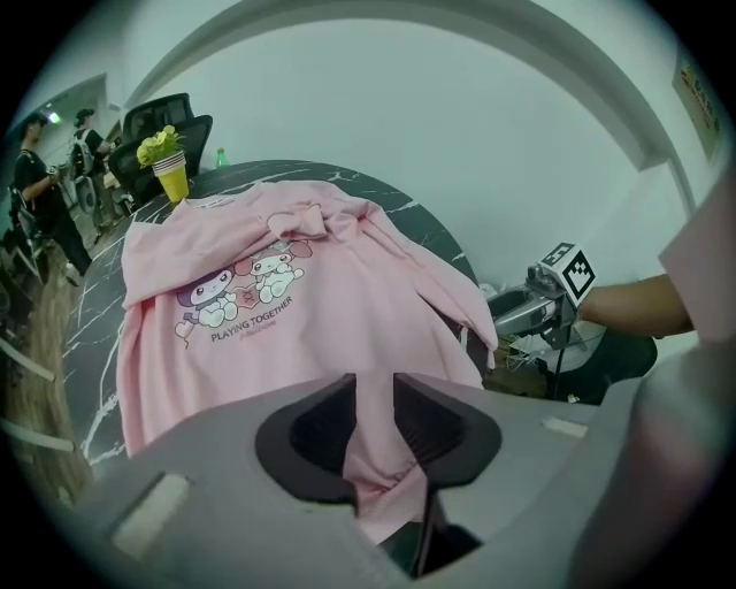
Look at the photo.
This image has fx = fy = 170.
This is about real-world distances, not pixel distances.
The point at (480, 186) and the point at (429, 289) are 67.1 cm apart.
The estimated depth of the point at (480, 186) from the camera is 58.3 cm.
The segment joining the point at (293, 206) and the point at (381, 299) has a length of 19.0 cm.
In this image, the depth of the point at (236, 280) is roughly 17.3 cm.
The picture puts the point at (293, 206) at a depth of 23.3 cm.
